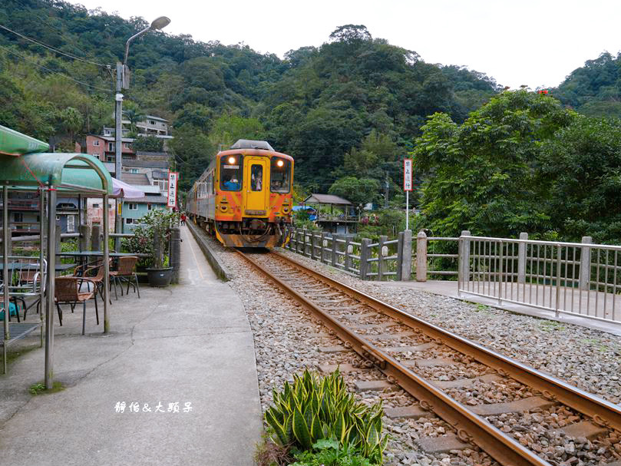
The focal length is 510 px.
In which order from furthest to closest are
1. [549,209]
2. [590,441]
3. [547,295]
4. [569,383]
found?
1. [549,209]
2. [547,295]
3. [569,383]
4. [590,441]

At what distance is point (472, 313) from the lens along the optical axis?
7545mm

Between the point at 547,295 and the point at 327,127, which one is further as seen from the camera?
the point at 327,127

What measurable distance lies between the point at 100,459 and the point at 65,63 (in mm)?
87370

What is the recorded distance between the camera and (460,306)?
8.15 meters

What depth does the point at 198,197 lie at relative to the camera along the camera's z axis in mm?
23986

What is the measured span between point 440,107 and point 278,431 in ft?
206

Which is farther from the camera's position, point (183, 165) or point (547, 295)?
point (183, 165)

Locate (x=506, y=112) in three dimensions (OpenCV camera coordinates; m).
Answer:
(6.69, -4.12, 17.31)

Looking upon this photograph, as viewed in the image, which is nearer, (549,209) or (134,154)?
(549,209)

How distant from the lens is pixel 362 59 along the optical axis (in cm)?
7107

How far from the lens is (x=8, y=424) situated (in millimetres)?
3476

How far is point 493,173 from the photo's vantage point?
54.2 ft

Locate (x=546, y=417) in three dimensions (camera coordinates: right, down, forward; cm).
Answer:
(175, 137, 375)

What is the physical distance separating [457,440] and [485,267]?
564 centimetres

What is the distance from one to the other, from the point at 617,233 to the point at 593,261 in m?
8.65

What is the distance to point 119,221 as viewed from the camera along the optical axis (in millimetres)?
10854

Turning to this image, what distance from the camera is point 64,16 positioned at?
78607mm

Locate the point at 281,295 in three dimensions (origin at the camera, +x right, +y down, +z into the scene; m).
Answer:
(-0.52, 1.12, 9.16)

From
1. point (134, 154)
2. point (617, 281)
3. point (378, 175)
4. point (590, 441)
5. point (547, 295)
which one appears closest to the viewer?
point (590, 441)

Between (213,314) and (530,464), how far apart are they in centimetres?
515

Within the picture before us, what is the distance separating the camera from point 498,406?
3.92 m

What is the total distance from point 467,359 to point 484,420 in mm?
1654
